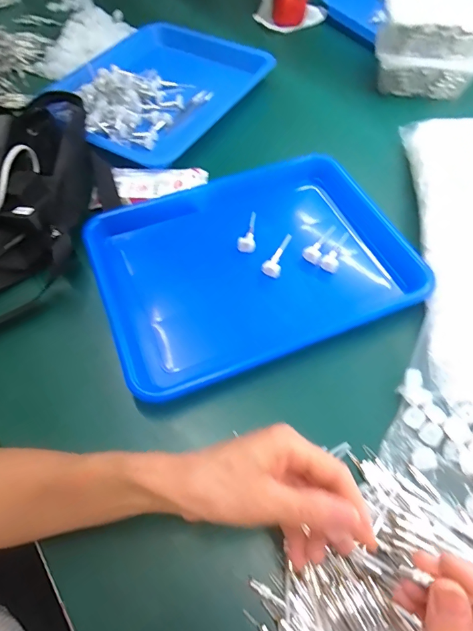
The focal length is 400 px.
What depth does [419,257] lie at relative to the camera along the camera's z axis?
0.426 metres

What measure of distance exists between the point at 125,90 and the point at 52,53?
188 millimetres

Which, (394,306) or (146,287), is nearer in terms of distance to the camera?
(394,306)

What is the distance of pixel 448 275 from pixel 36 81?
0.714 metres

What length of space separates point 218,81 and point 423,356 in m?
0.634

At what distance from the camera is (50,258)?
0.430m

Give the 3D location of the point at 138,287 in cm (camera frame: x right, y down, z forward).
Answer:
(-11.2, -3.2, 45.2)

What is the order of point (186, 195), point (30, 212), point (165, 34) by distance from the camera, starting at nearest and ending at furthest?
1. point (30, 212)
2. point (186, 195)
3. point (165, 34)

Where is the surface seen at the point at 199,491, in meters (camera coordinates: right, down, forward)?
(-0.022, 0.106, 0.238)

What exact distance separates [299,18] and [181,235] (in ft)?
1.987

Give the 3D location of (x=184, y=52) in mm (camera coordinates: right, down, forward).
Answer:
(-97, -491, 738)

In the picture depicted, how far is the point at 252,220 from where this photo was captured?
1.604 feet

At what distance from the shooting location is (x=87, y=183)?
19.57 inches

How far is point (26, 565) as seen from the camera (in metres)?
0.436

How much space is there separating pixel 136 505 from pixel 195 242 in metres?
0.307

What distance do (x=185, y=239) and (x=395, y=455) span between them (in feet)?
1.075

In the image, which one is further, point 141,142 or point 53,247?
point 141,142

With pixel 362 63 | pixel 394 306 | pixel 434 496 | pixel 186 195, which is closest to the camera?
pixel 434 496

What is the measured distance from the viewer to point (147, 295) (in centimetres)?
44.8

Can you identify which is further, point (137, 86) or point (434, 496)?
point (137, 86)

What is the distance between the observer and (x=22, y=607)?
414mm

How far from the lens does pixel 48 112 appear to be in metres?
0.566

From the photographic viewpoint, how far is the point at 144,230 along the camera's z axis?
0.480m
